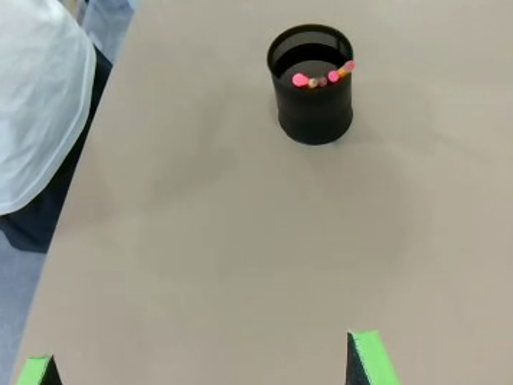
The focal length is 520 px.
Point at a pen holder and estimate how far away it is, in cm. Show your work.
Location: (314, 116)
Opposite edges: (310, 25), (310, 143)
Span in the image = 143 - 25 = 118 px
Actual span ≈ 12.4 cm
Depth = focal length * actual span / span in the image = 520 * 12.4 / 118 = 54.6 cm
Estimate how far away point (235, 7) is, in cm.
65.6
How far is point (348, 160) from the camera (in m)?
0.532
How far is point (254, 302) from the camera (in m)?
0.497
